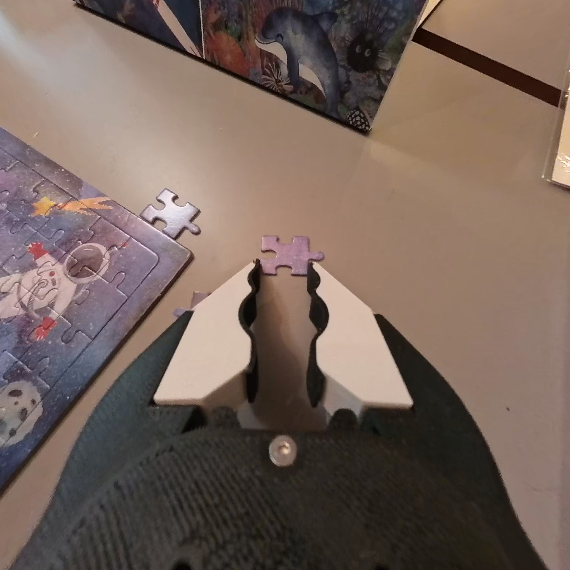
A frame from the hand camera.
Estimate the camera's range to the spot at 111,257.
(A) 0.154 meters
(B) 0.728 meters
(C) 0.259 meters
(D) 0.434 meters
A
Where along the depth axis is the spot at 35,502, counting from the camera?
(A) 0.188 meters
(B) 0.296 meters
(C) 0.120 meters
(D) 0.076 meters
C
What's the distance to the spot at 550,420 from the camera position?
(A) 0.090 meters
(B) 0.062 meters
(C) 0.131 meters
C
